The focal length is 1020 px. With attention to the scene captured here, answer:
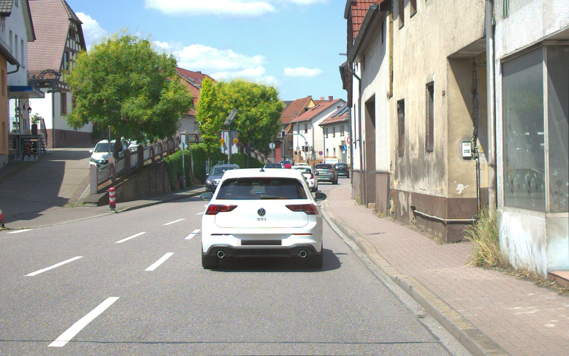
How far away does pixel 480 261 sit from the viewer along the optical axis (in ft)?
42.7

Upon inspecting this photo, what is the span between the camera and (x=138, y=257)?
1635cm

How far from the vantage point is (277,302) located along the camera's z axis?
1110cm

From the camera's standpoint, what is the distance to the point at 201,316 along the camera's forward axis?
9874 millimetres

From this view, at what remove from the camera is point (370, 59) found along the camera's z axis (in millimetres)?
34318

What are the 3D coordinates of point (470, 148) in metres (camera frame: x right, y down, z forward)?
(3.07, -0.42, 16.56)

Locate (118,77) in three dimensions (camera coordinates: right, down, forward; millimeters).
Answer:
(-7028, -4131, 43555)

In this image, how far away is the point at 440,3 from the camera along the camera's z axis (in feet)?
59.5

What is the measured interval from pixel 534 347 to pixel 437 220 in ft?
34.8

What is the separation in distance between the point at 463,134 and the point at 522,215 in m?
4.55

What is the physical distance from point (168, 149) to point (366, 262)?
4027 cm

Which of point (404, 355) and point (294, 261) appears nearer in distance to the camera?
point (404, 355)

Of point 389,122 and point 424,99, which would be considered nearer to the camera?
point 424,99

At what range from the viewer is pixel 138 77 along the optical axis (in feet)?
144

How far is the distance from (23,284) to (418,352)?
19.7 ft

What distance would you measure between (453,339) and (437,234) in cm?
966

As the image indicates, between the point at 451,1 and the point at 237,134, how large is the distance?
62245 millimetres

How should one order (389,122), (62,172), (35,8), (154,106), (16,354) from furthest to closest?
(35,8), (62,172), (154,106), (389,122), (16,354)

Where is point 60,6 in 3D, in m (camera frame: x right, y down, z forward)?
(-15.84, -11.81, 72.22)

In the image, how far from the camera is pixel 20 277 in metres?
13.3

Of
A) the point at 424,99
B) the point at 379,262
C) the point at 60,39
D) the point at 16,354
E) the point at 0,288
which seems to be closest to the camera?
the point at 16,354

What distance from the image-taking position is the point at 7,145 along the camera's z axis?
47.7 m

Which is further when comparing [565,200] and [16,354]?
[565,200]
